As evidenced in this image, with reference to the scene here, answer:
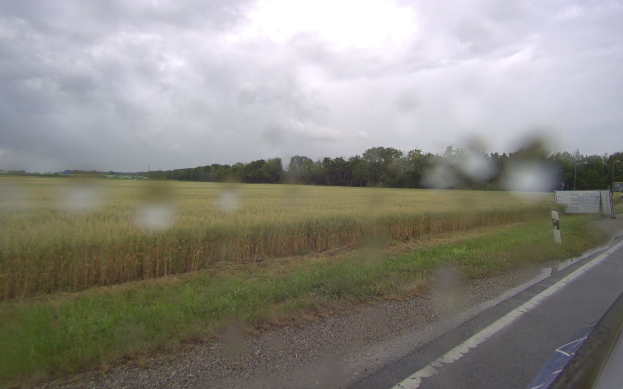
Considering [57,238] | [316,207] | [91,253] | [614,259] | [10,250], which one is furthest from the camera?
[316,207]

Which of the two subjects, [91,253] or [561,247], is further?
[561,247]

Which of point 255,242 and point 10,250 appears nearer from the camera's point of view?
point 10,250

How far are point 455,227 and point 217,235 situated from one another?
10.9m

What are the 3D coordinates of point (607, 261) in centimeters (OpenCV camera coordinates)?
(645, 147, 691)

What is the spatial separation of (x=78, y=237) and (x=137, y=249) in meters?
1.01

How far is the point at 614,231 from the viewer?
12.2 m

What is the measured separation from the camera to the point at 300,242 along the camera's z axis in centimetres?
865

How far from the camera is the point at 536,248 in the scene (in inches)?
288

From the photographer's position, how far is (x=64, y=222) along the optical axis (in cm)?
656

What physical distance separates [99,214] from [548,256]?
34.6 ft

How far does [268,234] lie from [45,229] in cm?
440

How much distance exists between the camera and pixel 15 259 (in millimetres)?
5018

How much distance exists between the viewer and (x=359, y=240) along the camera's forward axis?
32.4ft

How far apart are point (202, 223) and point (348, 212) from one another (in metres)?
4.77

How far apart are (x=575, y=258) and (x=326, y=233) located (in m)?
5.89

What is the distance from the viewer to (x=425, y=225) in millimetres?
12697

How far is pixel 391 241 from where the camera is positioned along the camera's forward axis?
1031 centimetres

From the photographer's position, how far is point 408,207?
13493mm

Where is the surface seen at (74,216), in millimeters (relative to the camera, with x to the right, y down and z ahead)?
(-5474, 579, 7563)

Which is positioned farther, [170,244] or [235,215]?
[235,215]

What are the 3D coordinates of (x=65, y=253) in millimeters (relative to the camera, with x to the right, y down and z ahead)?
(-4164, 1035, 5538)

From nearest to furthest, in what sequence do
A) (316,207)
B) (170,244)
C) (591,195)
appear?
1. (170,244)
2. (316,207)
3. (591,195)
